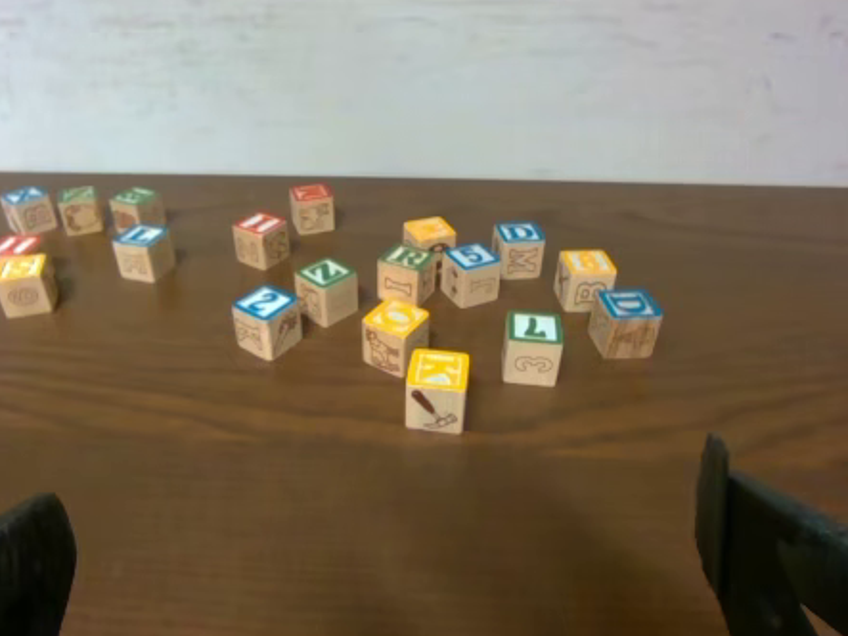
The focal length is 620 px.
On the horizontal axis of the image, the block seen at (x=439, y=374) is positioned relative to the gripper on the right.
With respect to the fingertips, the cube seen at (x=328, y=286) shows up on the left side of the frame.
